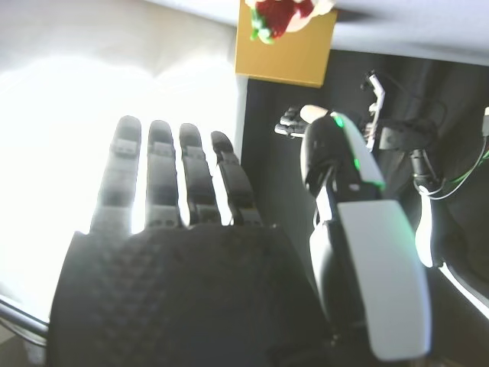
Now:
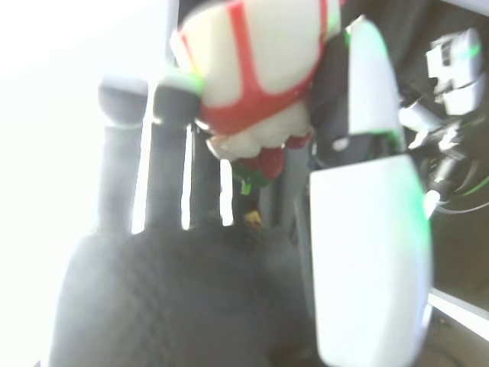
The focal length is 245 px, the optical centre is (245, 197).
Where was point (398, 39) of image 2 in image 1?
[416, 90]
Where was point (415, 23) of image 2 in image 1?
[428, 76]
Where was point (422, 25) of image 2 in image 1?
[434, 77]
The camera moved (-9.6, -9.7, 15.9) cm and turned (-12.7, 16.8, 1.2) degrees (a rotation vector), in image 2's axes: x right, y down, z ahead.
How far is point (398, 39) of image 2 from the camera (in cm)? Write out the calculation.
Match in image 1: (416, 90)
Lens distortion: too large to triangulate
Depth by eye: about 61.2 cm
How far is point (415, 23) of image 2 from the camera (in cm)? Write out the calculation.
Match in image 1: (428, 76)
Lens distortion: too large to triangulate
Depth by eye: about 57.9 cm
